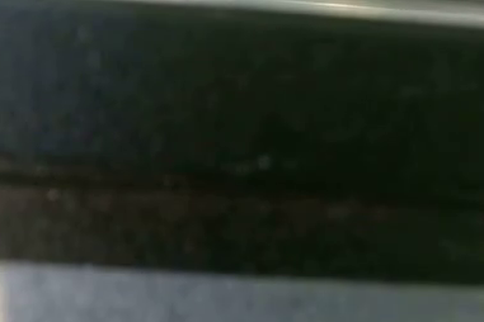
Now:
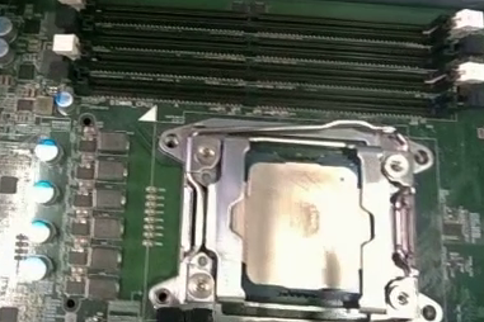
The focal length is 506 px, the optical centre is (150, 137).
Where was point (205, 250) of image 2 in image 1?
out of view
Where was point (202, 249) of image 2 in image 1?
out of view
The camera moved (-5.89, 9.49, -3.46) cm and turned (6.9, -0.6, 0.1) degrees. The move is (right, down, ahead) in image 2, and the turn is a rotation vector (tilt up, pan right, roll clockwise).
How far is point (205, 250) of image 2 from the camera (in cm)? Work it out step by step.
Match in image 1: out of view, so can't triangulate
Depth ~ 17.6 cm
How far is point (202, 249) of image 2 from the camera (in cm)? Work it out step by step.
Match in image 1: out of view, so can't triangulate
Depth ~ 17.7 cm
